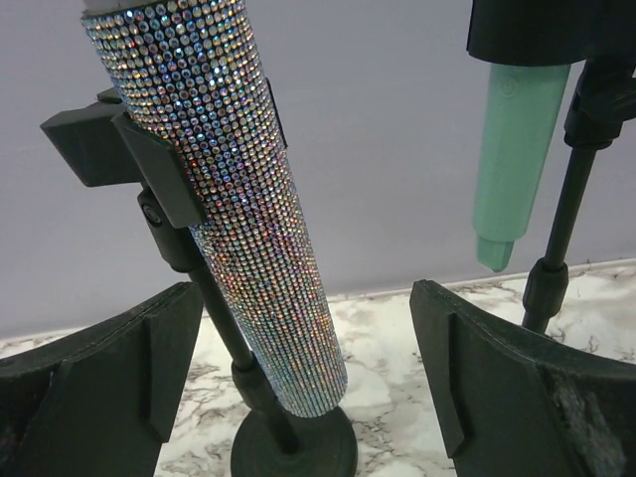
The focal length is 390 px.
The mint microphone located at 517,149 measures 0.031 m across.
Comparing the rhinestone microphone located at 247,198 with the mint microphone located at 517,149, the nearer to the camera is the rhinestone microphone.
